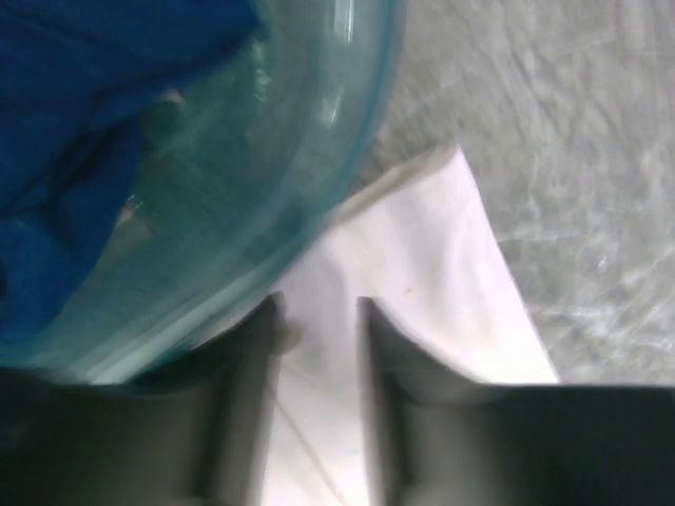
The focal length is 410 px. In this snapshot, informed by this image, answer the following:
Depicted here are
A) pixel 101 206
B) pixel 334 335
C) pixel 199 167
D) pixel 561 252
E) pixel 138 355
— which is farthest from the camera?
pixel 561 252

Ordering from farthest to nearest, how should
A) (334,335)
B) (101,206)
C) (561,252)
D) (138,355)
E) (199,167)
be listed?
(561,252), (334,335), (138,355), (199,167), (101,206)

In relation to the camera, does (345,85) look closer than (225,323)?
Yes

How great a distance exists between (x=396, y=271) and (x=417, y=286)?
0.59 inches

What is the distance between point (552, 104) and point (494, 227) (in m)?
0.06

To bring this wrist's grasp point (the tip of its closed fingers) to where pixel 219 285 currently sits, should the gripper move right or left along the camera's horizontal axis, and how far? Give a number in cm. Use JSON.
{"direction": "left", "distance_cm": 4.4}

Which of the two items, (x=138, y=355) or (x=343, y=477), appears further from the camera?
(x=343, y=477)

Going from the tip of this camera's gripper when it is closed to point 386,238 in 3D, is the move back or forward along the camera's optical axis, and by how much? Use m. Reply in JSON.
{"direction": "forward", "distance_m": 0.040}

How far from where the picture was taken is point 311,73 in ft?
0.51

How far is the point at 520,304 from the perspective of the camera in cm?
22.6

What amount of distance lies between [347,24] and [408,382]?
13.4cm

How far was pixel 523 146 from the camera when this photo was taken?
0.629 ft

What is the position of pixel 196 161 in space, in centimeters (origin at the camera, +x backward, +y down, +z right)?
(-15.6, -3.6, -5.3)

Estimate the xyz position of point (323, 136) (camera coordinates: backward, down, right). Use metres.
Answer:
(-0.165, -0.048, -0.005)

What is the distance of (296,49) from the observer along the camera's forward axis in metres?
0.15

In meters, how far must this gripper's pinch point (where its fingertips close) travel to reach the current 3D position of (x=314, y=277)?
0.04

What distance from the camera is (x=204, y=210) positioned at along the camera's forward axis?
16.3 cm

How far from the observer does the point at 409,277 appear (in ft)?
0.66

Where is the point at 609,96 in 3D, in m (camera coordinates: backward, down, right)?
(-0.194, -0.076, 0.130)

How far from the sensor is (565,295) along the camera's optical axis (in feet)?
0.77

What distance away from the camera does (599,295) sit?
24.2 centimetres

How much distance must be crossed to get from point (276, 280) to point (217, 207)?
0.136 feet

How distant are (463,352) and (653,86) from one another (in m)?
0.16

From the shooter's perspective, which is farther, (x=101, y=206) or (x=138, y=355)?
(x=138, y=355)

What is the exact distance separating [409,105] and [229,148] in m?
0.07

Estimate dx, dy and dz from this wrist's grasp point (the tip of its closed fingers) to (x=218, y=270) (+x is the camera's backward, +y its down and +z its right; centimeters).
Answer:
(-2.5, -1.1, -4.4)

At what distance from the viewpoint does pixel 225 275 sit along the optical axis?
0.577 ft
